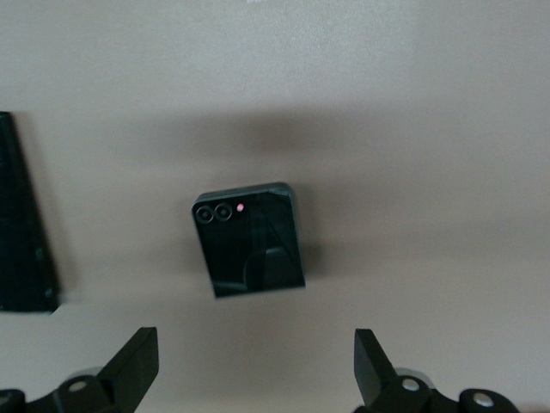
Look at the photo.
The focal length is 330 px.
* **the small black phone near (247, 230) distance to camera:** 0.225 meters.
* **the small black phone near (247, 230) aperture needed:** 0.066 meters.
